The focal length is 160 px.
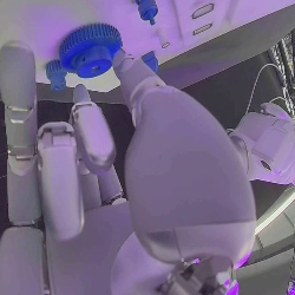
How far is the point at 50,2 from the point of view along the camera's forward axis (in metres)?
0.066

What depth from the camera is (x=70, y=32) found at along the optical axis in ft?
0.325

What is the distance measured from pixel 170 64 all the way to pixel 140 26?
0.510 feet

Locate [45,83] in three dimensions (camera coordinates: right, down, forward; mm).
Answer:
(-125, -60, 161)

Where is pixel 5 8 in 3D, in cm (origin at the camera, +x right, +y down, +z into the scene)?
(-8.0, -6.0, 5.1)

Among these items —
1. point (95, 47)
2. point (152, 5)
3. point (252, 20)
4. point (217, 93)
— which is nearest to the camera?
point (152, 5)

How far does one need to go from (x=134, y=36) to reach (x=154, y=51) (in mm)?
60

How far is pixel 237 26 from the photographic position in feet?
0.633

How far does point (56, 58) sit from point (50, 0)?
6.5 cm

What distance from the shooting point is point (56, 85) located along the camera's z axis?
131mm

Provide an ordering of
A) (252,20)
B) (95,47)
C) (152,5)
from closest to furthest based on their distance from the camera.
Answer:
(152,5) → (95,47) → (252,20)

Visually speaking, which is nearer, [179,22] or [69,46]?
[69,46]

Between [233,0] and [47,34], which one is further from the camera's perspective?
[233,0]

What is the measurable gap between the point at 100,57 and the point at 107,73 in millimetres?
99

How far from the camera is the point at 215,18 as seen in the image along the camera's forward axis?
0.466 ft

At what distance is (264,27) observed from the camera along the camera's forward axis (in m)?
0.232

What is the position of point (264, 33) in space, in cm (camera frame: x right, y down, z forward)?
(27.8, -19.0, 27.1)

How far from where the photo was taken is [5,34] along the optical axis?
0.219 ft

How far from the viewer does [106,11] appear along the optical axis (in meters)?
0.095

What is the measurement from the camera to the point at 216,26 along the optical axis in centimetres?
16.3

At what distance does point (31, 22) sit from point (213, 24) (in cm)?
18.3

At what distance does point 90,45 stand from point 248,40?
1.148ft
